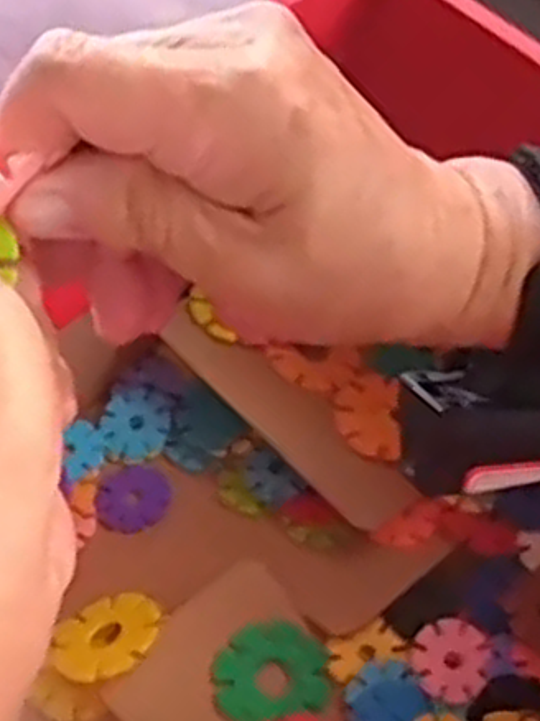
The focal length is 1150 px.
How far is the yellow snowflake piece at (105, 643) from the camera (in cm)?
44.7
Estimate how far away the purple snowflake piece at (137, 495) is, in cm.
49.8
